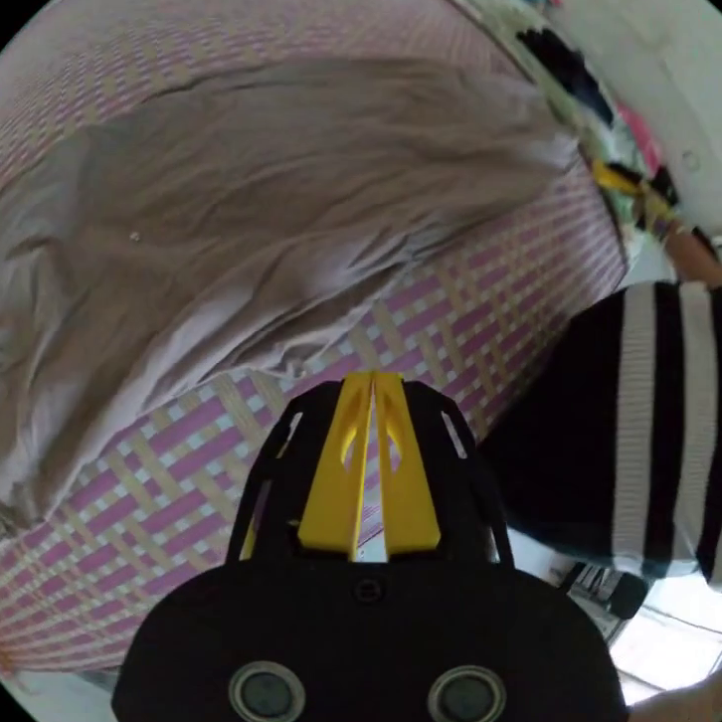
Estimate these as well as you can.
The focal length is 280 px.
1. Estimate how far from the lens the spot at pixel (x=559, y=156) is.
30.2 cm
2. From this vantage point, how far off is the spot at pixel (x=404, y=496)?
6.9 cm
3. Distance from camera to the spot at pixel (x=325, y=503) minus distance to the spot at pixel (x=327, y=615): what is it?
2.9 cm
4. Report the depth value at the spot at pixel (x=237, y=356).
17.7 cm
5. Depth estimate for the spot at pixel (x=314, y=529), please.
6.1 cm
